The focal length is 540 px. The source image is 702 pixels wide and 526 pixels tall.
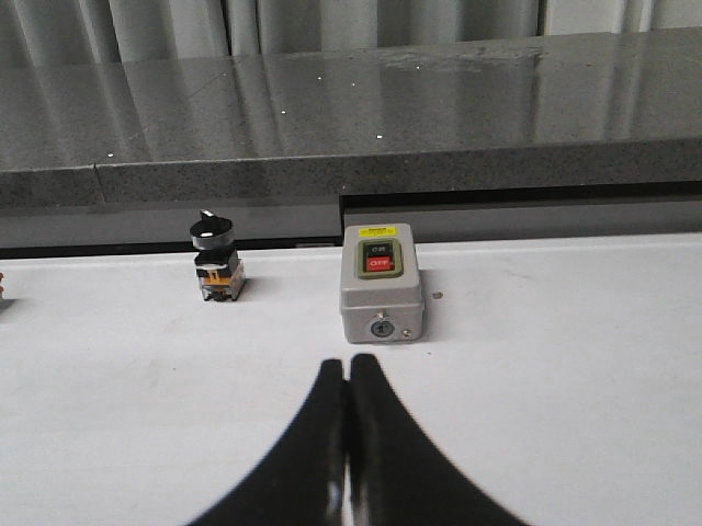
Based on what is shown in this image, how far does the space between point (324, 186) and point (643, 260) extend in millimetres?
285

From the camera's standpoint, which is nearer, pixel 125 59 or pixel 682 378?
pixel 682 378

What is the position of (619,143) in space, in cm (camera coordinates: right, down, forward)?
(22.7, -9.0, 45.6)

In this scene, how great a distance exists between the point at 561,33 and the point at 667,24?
0.184 meters

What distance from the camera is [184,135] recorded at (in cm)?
56.7

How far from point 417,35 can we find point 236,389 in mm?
908

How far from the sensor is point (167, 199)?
19.85 inches

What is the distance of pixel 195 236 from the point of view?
0.432 metres

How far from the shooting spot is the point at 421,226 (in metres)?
0.521

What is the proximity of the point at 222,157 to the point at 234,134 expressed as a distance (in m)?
0.073

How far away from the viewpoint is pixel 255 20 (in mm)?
1026

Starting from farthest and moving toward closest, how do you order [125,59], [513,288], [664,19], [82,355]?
1. [125,59]
2. [664,19]
3. [513,288]
4. [82,355]

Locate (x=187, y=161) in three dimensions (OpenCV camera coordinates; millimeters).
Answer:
(-145, -80, 490)

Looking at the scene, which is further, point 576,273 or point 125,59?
point 125,59

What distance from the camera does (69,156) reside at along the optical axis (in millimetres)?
527

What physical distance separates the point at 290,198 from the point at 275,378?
19.0 cm

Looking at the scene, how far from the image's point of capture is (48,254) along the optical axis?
1.834 ft

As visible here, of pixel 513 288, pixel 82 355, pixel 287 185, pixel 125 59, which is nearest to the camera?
pixel 82 355

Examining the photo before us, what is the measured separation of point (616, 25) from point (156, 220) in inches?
35.01

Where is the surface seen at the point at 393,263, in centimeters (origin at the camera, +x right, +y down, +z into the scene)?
(3.3, 1.0, 39.2)

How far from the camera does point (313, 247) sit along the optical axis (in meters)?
0.538

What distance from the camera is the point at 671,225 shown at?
50.5 centimetres

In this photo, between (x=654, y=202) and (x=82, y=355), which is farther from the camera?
(x=654, y=202)
